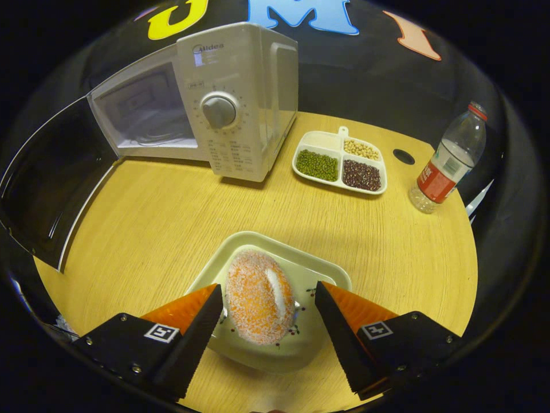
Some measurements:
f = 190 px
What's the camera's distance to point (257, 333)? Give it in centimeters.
11.2 centimeters

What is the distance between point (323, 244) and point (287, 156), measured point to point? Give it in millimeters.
180 millimeters

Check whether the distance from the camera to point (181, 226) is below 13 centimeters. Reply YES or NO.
NO

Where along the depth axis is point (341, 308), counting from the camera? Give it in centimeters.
9.8 centimeters

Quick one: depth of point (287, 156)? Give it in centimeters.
30.2 centimeters

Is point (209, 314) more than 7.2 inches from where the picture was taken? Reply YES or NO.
NO

